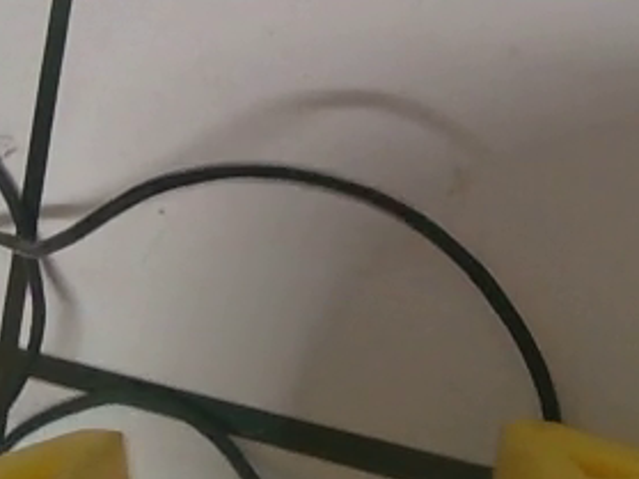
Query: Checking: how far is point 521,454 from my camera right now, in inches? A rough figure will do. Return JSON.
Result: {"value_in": 4}
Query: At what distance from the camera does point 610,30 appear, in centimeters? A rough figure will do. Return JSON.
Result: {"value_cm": 10}
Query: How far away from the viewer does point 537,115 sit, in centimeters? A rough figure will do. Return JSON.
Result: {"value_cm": 10}
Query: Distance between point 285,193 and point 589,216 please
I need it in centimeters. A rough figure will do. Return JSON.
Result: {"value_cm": 4}
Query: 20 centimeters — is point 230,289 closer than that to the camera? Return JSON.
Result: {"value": true}
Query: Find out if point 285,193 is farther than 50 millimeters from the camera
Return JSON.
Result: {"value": true}
